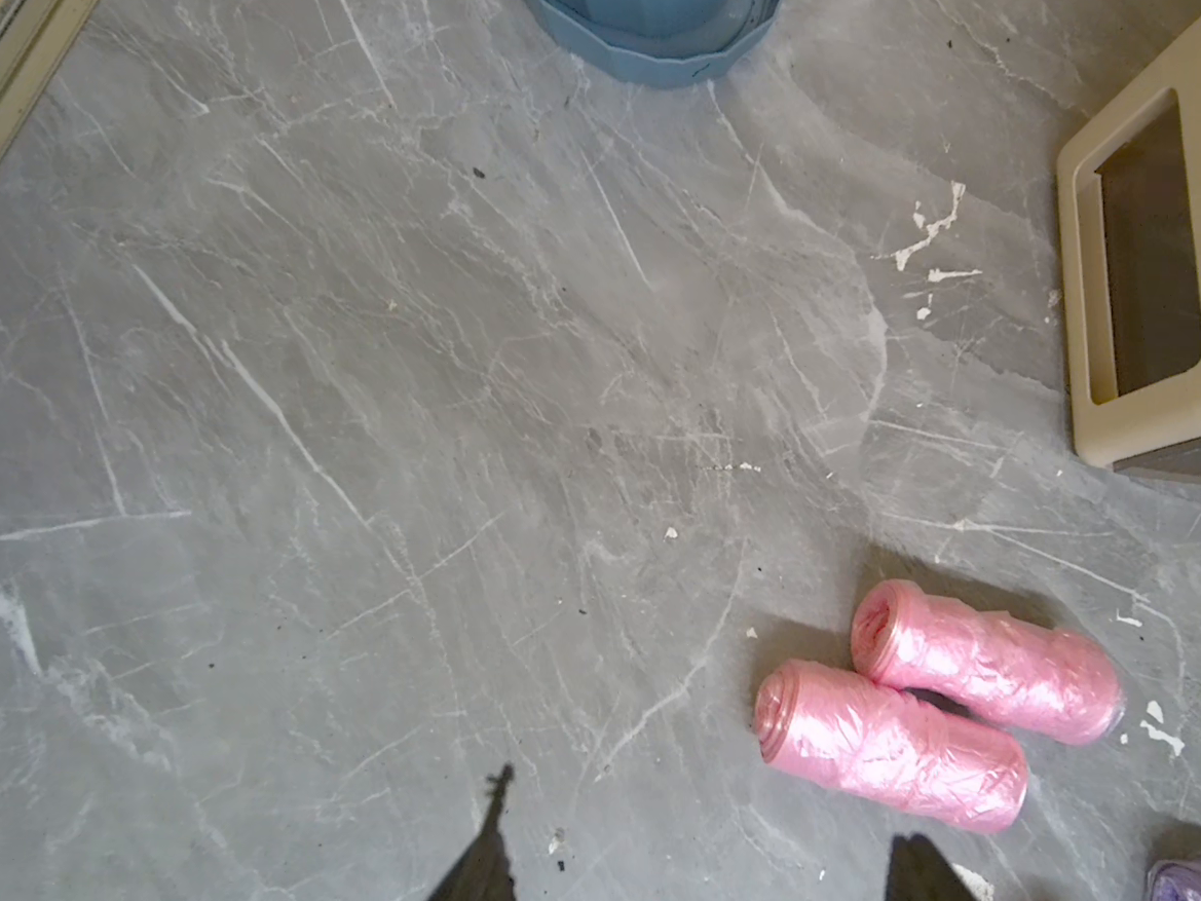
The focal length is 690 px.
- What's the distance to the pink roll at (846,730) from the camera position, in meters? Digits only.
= 0.246
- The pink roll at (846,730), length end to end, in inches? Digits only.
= 4.1
